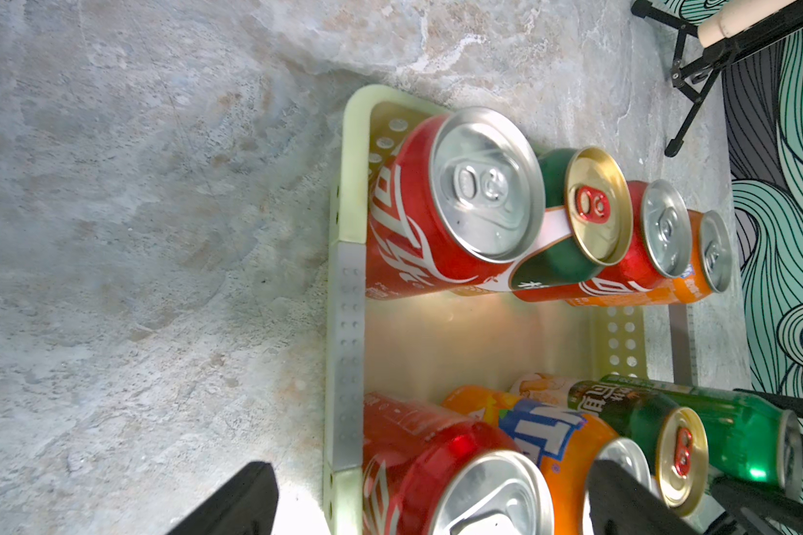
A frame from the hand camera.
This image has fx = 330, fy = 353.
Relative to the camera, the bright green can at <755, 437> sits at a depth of 0.190 m.
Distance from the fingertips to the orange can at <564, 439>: 0.079 m.
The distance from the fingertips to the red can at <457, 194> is 0.084 m.
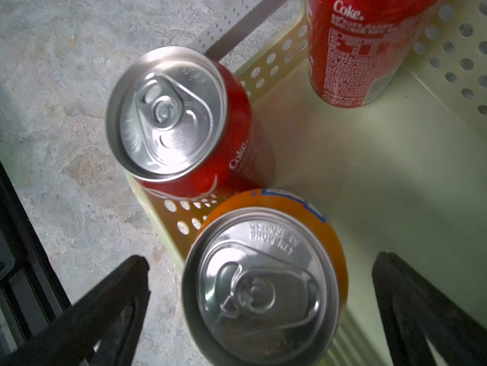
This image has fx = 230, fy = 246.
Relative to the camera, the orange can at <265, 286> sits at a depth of 0.078 m.
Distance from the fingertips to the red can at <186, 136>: 0.072 m.
